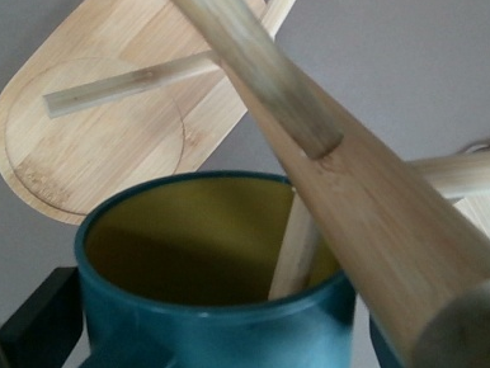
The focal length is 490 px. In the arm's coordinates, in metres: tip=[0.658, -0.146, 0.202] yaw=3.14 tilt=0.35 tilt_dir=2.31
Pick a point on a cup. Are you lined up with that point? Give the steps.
Cup: pixel (178, 253)
Spot straight below the gripper: (215, 262)
Gap right in the image ≈ -0.013 m
Gap up in the image ≈ 0.006 m
Image right, in the arm's axes = (cos(yaw), sin(yaw)) = (cos(3.14), sin(3.14)) = (-1.000, 0.002)
Image up, in the arm's axes = (-sin(yaw), cos(yaw)) = (-0.002, -1.000)
Move = gap right * image right + gap up * image up = -0.013 * (-1.000, 0.002) + 0.006 * (-0.002, -1.000) = (0.013, -0.006) m
New position = tip + move = (0.658, -0.146) + (0.013, -0.006) = (0.671, -0.152) m
Length of the move = sqrt(0.013^2 + (-0.006)^2) = 0.014 m
Lined up (within 0.02 m)? 0.014 < 0.02, so yes
